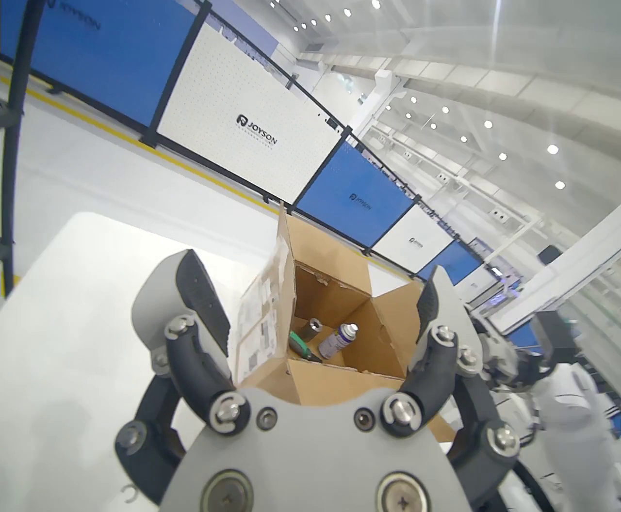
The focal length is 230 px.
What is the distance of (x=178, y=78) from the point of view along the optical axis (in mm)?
1785

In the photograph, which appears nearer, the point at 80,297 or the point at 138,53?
the point at 80,297

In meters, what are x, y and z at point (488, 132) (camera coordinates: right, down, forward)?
(4.582, -3.320, 5.965)

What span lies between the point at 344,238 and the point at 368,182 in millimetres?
873

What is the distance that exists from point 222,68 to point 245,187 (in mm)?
1104

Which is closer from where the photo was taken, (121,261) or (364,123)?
(121,261)

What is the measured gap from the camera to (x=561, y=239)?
506.6 cm

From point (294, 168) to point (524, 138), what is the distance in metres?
6.112

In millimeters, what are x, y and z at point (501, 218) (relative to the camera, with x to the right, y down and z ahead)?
(4653, -948, 5706)

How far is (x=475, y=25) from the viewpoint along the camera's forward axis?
165.36 inches

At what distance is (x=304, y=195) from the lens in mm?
2766

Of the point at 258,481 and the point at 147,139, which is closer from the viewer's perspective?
the point at 258,481

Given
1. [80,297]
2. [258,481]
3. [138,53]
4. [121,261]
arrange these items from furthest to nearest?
[138,53] > [121,261] > [80,297] > [258,481]

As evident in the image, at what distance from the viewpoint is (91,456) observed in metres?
0.233

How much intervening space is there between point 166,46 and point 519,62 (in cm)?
605.0

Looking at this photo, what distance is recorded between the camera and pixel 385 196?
3.056m

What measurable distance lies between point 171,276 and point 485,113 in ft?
25.590

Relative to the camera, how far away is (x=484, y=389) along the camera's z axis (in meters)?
0.075

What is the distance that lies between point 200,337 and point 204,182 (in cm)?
243.4

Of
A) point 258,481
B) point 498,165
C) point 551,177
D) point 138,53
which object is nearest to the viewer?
point 258,481

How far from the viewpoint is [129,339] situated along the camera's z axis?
0.345 meters

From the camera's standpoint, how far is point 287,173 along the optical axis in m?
2.544

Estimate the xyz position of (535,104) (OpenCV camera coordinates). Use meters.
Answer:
(4.218, -2.942, 4.065)
